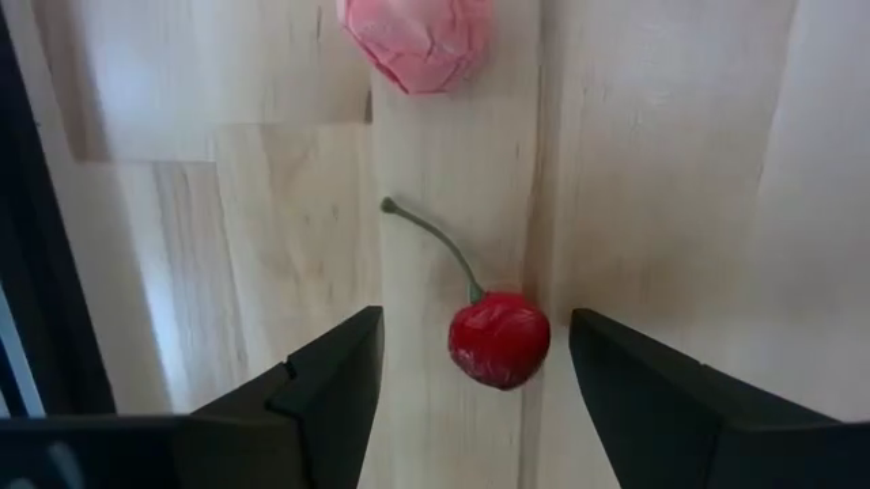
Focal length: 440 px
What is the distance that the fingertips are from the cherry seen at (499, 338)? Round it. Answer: 0.01 m away.
